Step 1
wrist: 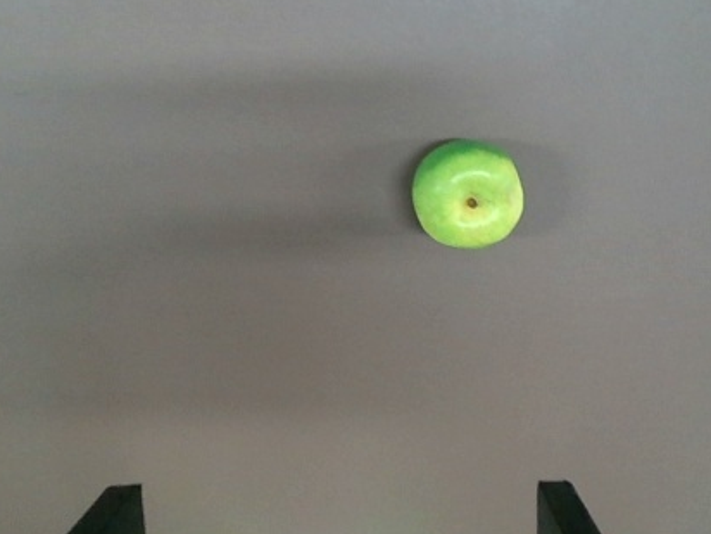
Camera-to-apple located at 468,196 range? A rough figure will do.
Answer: approx. 47 cm
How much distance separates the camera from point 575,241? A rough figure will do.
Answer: approx. 54 cm
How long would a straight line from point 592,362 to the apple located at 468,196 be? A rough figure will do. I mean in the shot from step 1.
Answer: approx. 21 cm
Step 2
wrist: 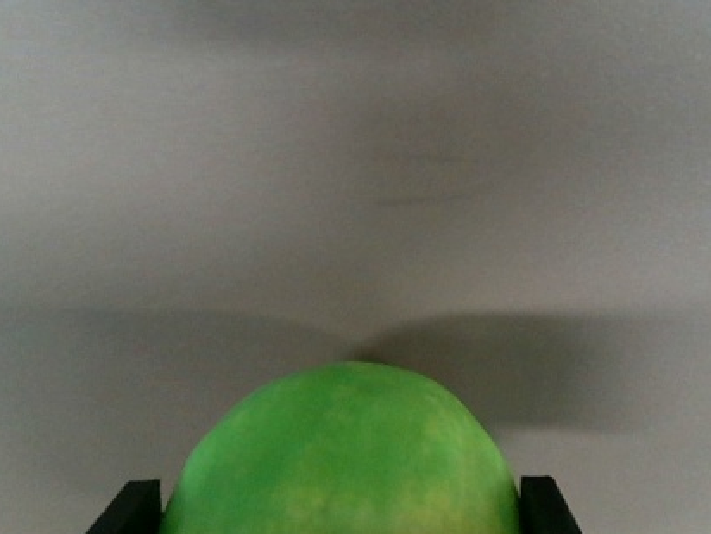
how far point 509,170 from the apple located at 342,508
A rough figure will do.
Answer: approx. 8 cm
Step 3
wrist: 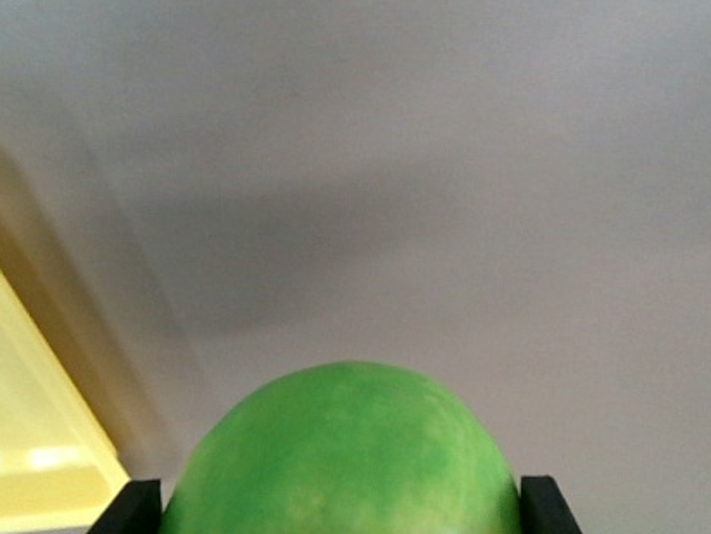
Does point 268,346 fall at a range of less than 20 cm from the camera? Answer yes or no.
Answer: no
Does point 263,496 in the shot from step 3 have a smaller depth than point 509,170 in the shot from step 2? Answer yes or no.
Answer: yes
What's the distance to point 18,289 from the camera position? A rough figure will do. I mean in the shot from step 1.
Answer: approx. 60 cm
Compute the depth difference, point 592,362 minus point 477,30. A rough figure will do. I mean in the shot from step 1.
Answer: approx. 9 cm
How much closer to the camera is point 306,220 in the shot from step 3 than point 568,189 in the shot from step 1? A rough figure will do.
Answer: 20 cm
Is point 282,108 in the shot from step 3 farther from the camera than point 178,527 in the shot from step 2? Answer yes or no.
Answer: yes
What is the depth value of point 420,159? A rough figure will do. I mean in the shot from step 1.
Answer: approx. 52 cm
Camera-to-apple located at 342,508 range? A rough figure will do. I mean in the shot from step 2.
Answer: approx. 12 cm
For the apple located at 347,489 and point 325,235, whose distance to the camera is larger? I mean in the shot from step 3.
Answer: point 325,235
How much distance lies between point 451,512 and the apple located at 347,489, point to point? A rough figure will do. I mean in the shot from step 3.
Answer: approx. 2 cm
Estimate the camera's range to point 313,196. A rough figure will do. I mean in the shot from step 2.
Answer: approx. 16 cm
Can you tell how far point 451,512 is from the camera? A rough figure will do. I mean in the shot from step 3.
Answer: approx. 12 cm
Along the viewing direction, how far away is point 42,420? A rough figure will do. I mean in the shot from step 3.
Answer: approx. 42 cm
